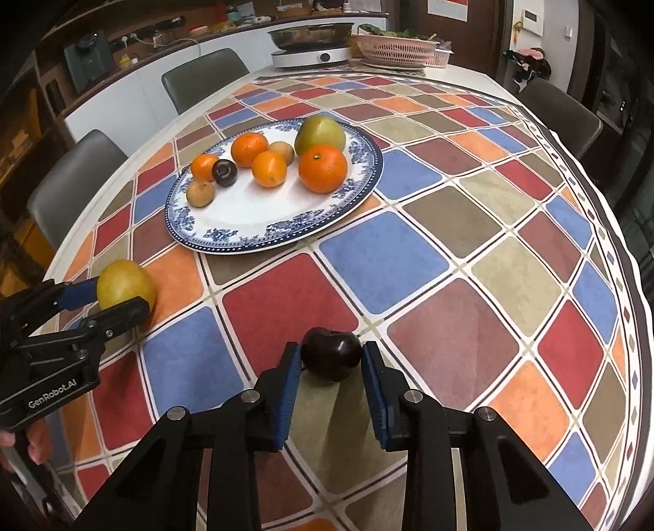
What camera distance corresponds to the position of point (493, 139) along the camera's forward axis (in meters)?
0.26

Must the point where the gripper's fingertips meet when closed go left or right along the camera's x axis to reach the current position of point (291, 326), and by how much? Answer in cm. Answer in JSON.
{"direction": "left", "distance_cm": 2.4}

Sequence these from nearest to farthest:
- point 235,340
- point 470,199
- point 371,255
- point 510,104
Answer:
point 235,340, point 371,255, point 470,199, point 510,104

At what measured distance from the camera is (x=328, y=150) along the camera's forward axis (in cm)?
17.8

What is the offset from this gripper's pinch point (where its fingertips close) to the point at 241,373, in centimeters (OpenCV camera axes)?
(-5.2, 1.7, 0.4)

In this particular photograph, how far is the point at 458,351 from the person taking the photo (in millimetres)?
129

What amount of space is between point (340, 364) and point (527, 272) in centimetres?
15.9

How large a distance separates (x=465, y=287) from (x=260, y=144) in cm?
22.2

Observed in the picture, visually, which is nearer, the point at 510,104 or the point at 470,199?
the point at 470,199

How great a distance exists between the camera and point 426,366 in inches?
5.01

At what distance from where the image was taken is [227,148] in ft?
0.84

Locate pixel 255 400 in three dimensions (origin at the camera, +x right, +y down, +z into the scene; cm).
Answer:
(-2.5, 3.9, 7.5)

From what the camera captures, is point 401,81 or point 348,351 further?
point 401,81

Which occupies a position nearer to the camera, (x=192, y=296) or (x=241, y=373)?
(x=241, y=373)

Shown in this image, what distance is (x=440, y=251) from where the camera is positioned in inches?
6.53

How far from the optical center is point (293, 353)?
0.11m

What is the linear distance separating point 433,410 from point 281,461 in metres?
0.09

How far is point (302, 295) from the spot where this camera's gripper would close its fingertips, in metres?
0.04

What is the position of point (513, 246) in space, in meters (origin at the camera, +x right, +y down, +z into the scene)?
(0.148, -0.028, 0.164)

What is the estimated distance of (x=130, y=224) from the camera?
221mm

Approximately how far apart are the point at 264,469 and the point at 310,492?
0.089 feet

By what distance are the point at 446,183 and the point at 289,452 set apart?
0.799ft

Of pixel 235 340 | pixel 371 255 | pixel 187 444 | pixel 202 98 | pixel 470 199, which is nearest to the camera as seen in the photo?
pixel 187 444

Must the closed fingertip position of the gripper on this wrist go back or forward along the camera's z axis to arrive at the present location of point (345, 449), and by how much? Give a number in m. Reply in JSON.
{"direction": "back", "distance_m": 0.021}

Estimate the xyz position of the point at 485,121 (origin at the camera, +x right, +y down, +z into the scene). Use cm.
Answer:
(25.9, -26.9, 29.8)

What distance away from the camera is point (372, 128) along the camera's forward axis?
0.879 feet

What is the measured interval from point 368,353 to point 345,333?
0.02m
